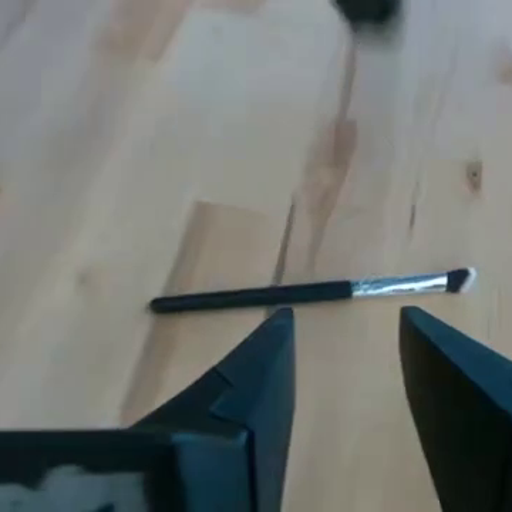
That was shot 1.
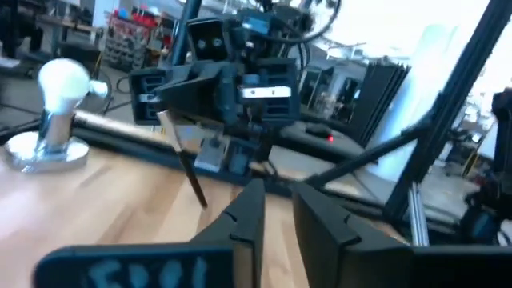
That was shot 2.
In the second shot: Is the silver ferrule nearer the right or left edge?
left

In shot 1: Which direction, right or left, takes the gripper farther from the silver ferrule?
left

